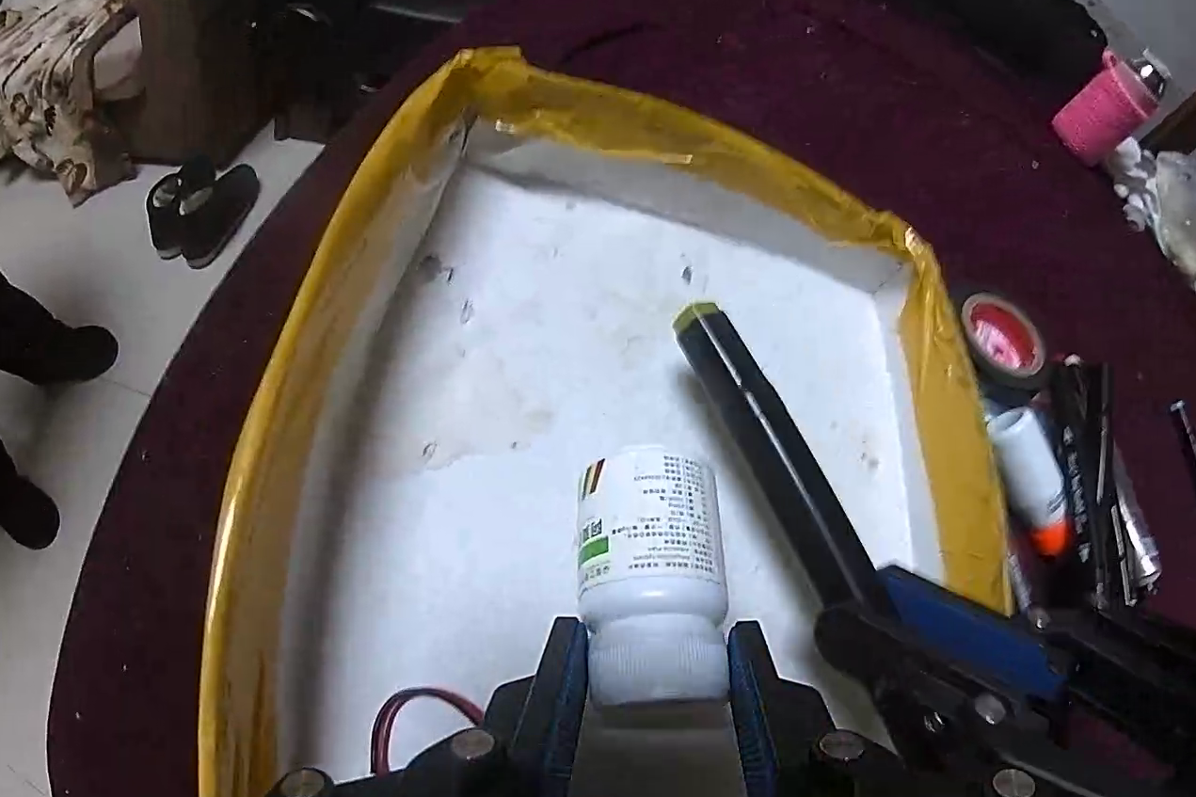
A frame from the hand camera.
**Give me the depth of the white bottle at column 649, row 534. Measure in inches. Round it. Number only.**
5

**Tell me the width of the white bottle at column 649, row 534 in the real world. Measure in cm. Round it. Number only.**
3

